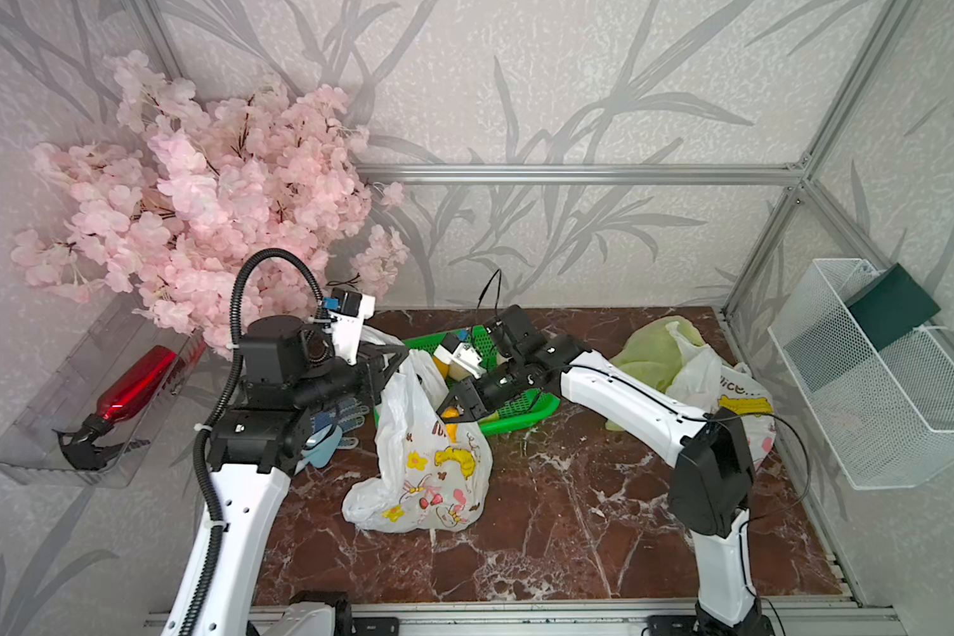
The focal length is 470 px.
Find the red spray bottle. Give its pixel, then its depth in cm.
(87, 450), 59.7 cm
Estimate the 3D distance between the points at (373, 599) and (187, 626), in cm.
46.2
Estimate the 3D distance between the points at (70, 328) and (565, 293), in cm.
98.6
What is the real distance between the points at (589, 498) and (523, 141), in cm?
71.8
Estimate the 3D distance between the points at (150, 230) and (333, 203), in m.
0.242
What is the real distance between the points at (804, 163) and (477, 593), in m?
1.040
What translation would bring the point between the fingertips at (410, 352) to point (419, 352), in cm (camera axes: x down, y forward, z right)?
0.0, 7.2, 0.2
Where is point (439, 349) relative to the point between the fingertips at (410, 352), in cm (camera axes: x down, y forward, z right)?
-0.5, 8.8, 3.2
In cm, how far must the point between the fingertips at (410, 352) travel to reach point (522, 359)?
16.3
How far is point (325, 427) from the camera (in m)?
0.987
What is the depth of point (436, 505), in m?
0.805
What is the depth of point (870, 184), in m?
0.832
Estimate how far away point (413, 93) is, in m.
0.864
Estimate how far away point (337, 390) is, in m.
0.574
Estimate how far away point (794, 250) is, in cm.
103.5
